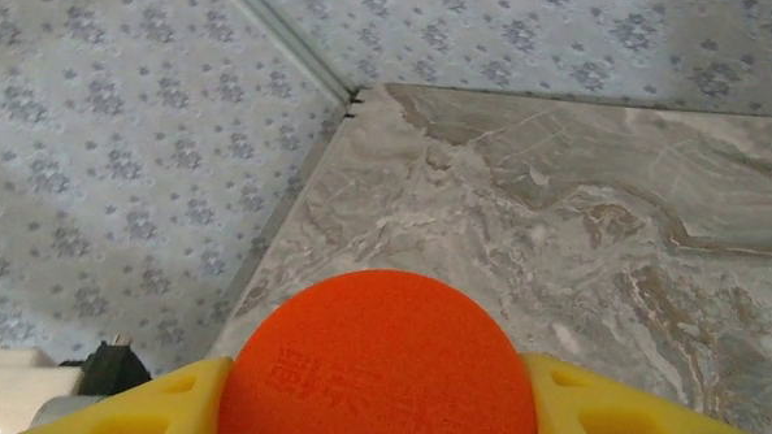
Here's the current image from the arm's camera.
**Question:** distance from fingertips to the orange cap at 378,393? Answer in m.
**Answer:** approx. 0.01 m

